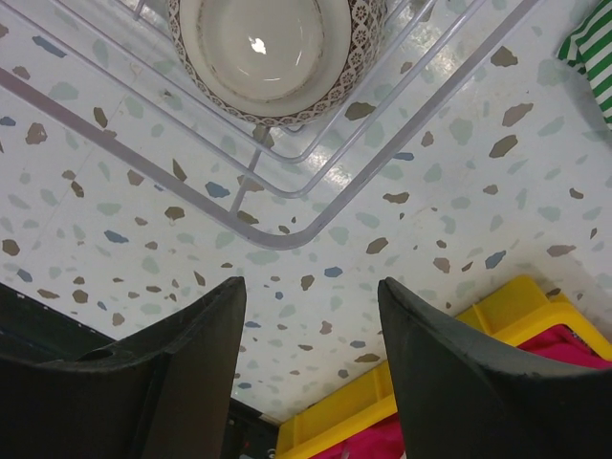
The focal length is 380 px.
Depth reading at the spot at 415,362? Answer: 3.6 inches
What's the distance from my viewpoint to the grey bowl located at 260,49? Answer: 6.2 inches
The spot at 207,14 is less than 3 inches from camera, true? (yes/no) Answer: no
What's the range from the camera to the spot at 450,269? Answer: 12.9 inches
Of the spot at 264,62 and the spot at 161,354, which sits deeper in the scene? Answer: the spot at 264,62
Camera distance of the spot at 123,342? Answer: 3.2 inches
